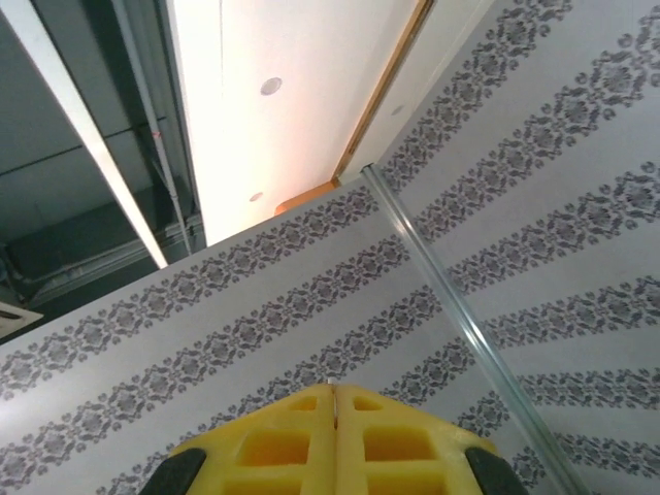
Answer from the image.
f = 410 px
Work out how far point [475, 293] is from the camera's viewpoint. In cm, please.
85.1 cm
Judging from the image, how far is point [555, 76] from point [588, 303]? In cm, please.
34.8 cm
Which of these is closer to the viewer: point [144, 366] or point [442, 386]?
point [144, 366]
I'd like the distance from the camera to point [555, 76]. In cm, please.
52.6 cm
